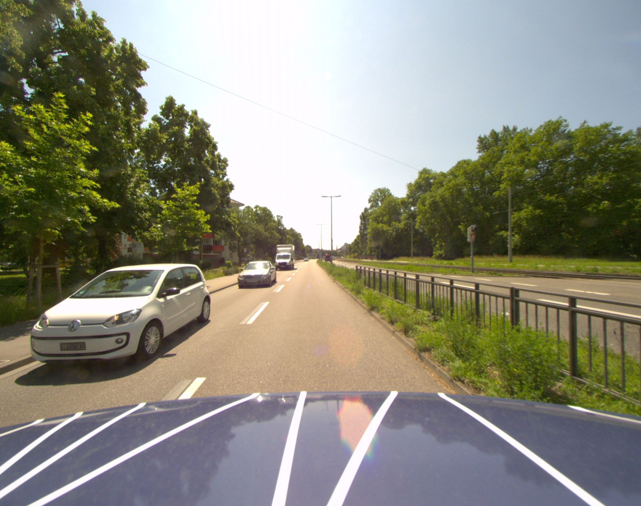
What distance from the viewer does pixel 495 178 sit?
5414cm

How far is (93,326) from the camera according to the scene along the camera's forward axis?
3.57 meters

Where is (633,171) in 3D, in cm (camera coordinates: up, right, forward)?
(1214, 4651, 4385)

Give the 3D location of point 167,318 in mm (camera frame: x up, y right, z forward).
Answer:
(-1174, -2764, 4588)

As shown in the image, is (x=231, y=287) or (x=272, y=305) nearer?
(x=272, y=305)

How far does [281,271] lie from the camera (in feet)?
101

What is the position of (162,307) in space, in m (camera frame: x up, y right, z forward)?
(-0.97, -2.82, 4.53)

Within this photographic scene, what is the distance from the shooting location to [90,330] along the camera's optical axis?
139 inches

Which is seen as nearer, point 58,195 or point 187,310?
point 187,310

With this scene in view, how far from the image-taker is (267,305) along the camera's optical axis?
9319mm

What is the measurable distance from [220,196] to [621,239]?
5792 cm

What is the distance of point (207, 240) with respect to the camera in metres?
56.0

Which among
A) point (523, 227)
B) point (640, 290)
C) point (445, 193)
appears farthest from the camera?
point (445, 193)

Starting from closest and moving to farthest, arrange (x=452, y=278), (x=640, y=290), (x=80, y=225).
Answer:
1. (x=80, y=225)
2. (x=640, y=290)
3. (x=452, y=278)

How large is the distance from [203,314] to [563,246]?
6469cm

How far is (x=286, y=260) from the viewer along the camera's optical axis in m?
33.0

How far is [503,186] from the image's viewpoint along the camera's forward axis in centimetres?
4930

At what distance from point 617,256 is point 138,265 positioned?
6199cm

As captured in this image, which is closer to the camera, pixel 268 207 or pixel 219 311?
pixel 219 311

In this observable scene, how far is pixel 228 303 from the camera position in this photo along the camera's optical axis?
9723 millimetres

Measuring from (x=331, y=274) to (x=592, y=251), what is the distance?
135ft

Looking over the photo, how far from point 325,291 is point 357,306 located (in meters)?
4.21

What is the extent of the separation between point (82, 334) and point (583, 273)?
27.4m
